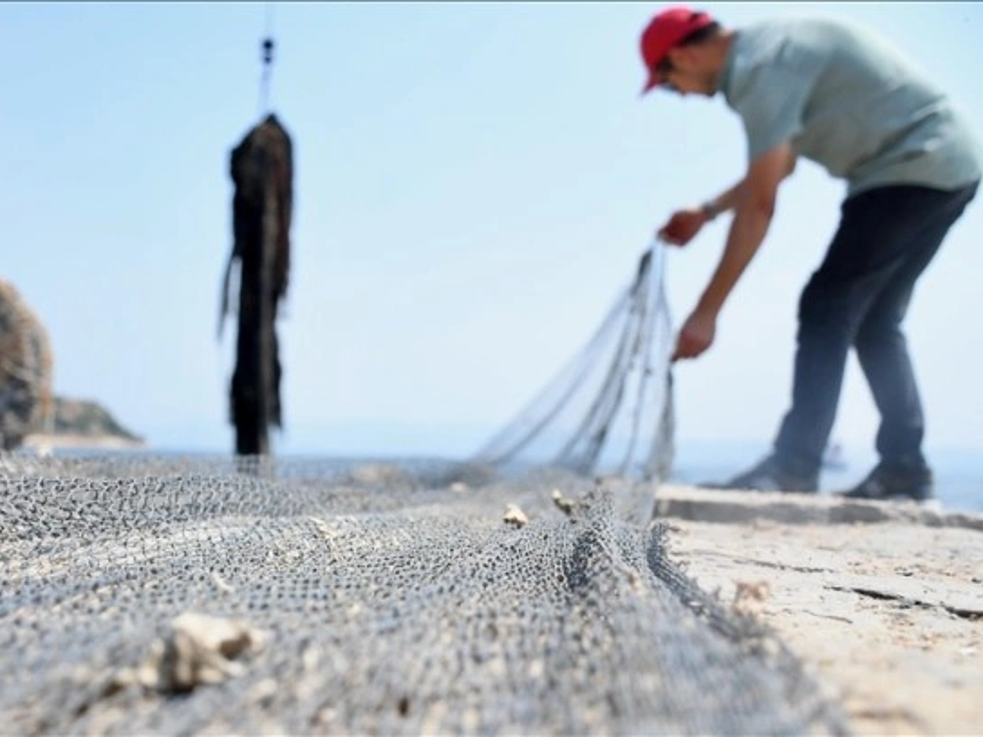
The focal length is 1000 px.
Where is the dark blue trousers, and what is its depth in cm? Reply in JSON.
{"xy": [866, 320], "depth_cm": 263.6}
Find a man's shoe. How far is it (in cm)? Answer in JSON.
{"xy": [770, 479], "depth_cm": 266.9}
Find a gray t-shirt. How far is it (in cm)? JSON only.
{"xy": [846, 105], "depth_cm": 234.6}
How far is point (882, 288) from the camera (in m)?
2.55
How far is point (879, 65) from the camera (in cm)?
229.7
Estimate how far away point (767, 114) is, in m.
2.14
